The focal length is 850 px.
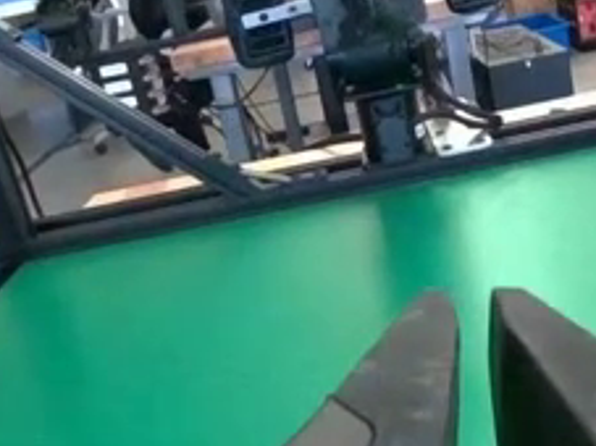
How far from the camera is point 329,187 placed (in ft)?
2.515

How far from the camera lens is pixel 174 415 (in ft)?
1.554

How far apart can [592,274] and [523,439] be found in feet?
1.464

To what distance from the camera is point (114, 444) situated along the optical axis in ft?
1.514

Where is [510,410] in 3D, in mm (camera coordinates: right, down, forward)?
(23, 20, 92)

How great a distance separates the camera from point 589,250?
53.4cm

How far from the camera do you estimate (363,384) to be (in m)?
0.078

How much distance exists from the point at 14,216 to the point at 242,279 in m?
0.275

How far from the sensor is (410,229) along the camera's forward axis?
2.111 ft

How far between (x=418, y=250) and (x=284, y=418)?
20.4 centimetres

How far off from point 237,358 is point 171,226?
0.295 metres

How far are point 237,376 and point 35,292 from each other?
278 millimetres

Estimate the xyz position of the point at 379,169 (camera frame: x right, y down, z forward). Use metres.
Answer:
(0.074, -0.048, 0.756)

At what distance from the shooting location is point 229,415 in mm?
454

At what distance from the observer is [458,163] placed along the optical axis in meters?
0.750

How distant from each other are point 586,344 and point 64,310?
606 mm

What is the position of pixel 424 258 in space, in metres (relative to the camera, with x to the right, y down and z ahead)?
(0.089, 0.024, 0.590)

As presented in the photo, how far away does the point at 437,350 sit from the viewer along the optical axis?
0.279ft
